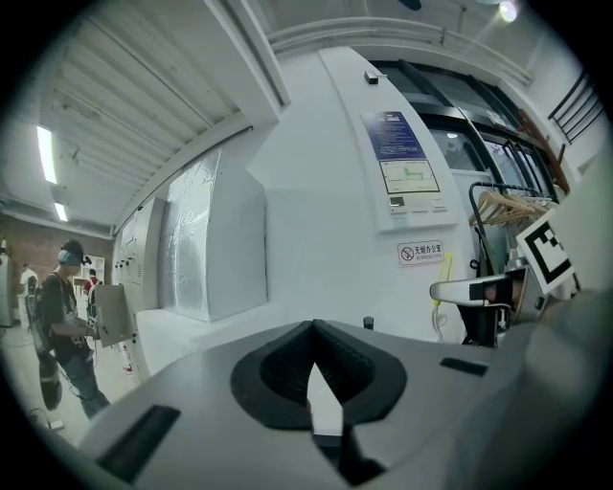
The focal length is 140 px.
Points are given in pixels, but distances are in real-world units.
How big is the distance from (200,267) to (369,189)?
32.96 inches

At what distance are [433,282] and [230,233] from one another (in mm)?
940

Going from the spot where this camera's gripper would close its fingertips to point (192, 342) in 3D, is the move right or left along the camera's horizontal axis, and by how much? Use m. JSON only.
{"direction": "left", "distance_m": 0.296}

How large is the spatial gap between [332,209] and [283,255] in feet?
1.170

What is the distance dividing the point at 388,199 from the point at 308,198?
0.418 metres

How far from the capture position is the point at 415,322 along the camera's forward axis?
1.795 ft

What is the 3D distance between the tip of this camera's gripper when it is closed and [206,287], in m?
0.451

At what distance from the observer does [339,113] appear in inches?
33.18

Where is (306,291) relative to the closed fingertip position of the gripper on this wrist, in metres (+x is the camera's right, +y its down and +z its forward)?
(-0.019, 0.173, 0.590)

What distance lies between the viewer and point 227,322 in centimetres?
41.2

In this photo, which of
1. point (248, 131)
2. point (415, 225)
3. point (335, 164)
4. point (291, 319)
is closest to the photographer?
point (415, 225)

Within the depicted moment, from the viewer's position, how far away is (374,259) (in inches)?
25.77

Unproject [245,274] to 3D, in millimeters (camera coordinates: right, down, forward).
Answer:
(-278, 123, 595)

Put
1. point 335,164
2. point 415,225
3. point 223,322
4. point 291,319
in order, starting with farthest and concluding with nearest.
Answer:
point 335,164 > point 291,319 > point 415,225 > point 223,322

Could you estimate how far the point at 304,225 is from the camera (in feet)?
2.508

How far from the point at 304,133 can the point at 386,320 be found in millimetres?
1267

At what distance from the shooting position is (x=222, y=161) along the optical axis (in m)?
0.499

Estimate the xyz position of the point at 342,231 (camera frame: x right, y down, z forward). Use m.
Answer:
(0.167, -0.076, 0.713)

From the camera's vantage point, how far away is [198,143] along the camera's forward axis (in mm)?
1151

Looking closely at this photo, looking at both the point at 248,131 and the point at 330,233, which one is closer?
the point at 330,233

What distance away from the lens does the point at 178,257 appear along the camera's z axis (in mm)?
464

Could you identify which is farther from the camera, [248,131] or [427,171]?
[248,131]

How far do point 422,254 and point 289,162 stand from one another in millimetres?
942

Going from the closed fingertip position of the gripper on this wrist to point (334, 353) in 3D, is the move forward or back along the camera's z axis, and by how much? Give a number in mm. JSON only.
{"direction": "back", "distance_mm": 32}

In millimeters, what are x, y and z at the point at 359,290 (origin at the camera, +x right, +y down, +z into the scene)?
(238, 210, 645)

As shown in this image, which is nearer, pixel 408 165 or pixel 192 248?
pixel 192 248

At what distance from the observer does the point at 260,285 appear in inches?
26.88
